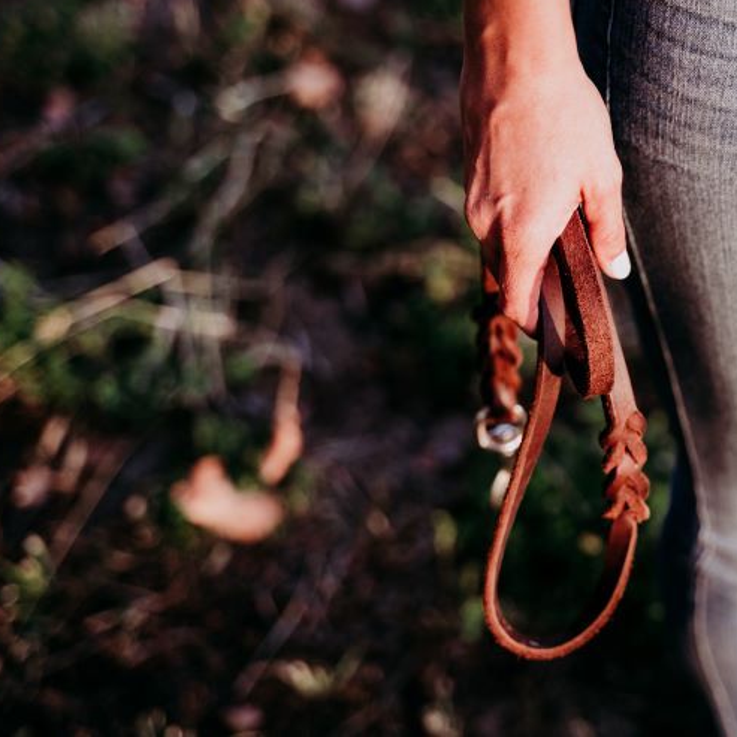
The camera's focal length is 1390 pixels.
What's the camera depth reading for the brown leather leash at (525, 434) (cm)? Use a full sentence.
From the viewpoint of this photo, the brown leather leash at (525, 434) is 70.0 centimeters away.
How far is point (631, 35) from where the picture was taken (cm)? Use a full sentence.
Point (631, 35) sits 65.3 centimeters from the camera.
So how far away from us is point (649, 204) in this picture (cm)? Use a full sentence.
Point (649, 204) is at a depth of 69.4 centimeters.
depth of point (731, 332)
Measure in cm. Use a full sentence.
The camera sees point (731, 332) at a depth of 72.0 centimeters.
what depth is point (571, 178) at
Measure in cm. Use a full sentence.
The distance from the camera to point (571, 178) comes out to 64.2 centimeters.
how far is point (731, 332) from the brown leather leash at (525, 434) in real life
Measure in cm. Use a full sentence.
The actual distance between the brown leather leash at (525, 434) and point (731, 332) is close to 12.0 centimeters.
